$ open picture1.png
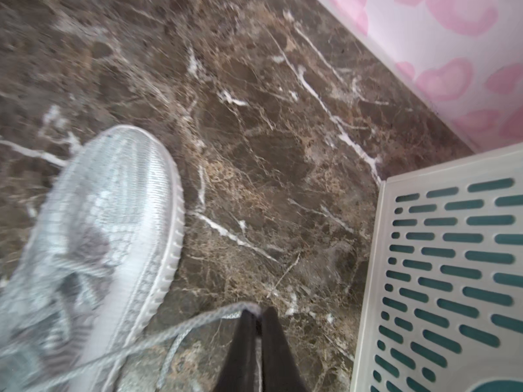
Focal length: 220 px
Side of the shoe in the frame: left.
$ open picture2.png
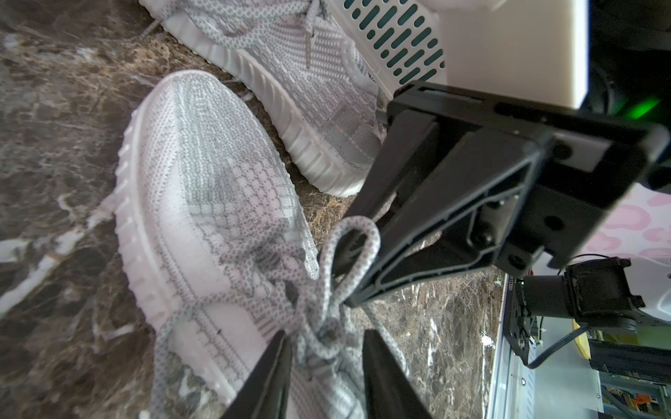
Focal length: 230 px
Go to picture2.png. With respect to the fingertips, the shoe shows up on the left side of the frame.
